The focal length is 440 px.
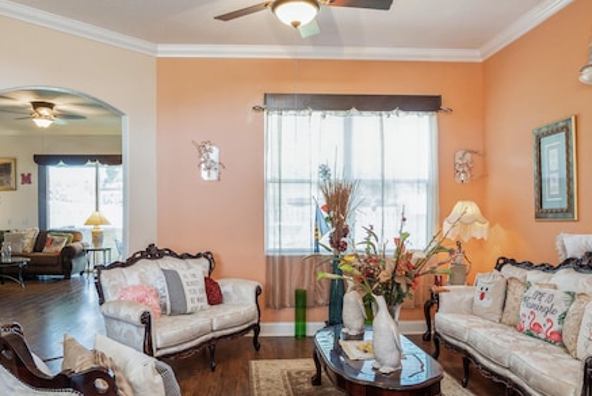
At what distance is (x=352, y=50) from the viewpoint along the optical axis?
15.6ft

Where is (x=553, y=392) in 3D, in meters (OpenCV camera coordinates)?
(1.36, 1.03, 2.38)

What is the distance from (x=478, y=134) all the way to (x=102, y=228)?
7465 millimetres

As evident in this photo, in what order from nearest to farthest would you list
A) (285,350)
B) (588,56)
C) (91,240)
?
(588,56)
(285,350)
(91,240)

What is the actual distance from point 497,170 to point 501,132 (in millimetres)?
386

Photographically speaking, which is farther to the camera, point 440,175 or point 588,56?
point 440,175

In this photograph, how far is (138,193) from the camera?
448cm

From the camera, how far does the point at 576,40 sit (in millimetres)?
3579

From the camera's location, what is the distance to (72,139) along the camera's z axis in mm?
9088

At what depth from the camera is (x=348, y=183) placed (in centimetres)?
470

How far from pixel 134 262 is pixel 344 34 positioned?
9.67 ft

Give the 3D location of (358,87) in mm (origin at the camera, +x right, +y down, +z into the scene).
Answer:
(661, -1178, 4833)

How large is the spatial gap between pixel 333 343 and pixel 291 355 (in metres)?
1.19

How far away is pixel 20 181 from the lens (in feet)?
29.2

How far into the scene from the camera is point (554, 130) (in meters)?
3.78

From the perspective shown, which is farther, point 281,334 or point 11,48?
point 281,334

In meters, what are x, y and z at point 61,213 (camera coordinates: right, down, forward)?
(-4.90, 0.33, 9.07)

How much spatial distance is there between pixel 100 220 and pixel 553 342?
8047mm

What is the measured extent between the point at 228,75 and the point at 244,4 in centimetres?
108

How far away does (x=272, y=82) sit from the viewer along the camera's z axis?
15.6 feet

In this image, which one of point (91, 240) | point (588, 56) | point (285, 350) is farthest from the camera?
point (91, 240)

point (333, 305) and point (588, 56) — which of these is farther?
point (333, 305)

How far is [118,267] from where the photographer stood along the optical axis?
3.85 meters
